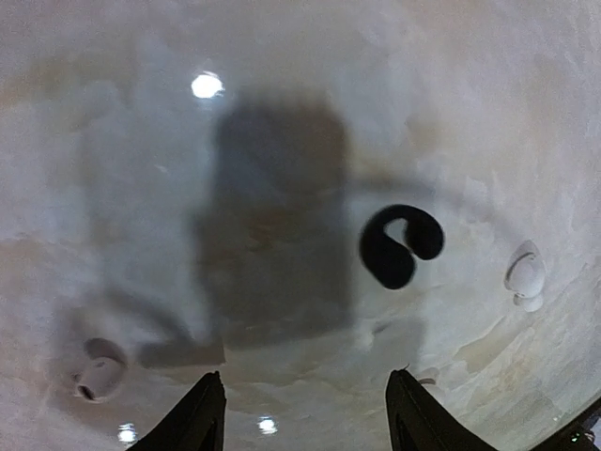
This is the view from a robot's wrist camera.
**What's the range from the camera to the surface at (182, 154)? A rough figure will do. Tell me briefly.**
The surface at (182, 154) appears at a camera distance of 3 inches.

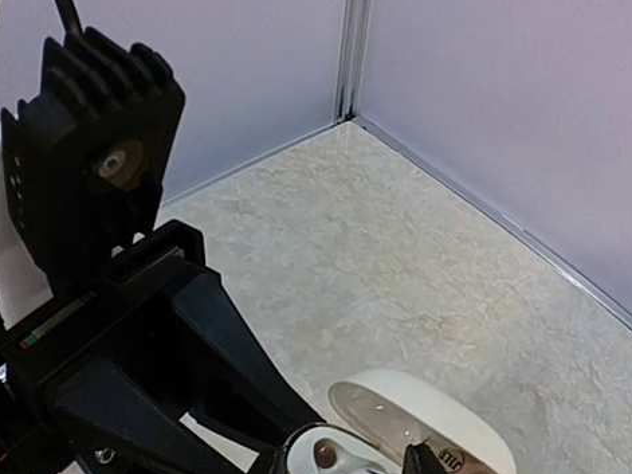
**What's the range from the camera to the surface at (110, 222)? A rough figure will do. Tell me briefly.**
The surface at (110, 222) appears at a camera distance of 4 inches.

